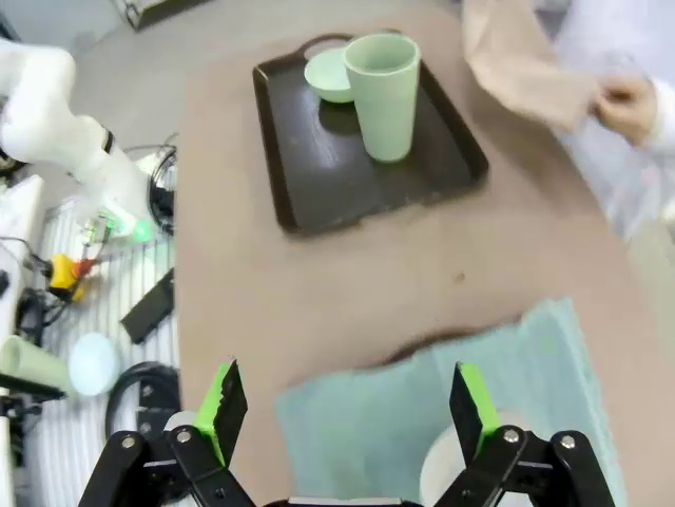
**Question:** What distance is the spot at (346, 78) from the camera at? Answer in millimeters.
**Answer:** The depth is 528 millimeters.

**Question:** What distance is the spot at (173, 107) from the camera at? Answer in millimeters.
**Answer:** The depth is 2029 millimeters.

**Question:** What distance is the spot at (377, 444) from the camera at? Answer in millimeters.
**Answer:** The depth is 356 millimeters.

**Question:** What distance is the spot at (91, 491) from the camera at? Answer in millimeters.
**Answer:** The depth is 64 millimeters.

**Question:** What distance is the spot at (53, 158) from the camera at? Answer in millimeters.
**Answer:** The depth is 507 millimeters.

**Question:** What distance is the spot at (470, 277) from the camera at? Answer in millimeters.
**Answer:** The depth is 429 millimeters.

